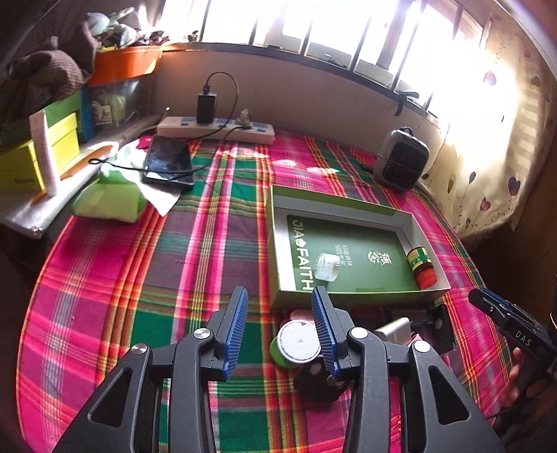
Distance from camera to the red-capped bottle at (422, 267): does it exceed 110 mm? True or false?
True.

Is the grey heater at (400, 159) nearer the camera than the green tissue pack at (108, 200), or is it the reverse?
green tissue pack

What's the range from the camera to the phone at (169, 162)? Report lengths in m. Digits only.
0.275

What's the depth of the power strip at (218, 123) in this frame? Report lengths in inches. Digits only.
16.1

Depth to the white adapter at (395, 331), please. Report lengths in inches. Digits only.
6.6

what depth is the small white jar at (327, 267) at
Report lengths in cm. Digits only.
20.5

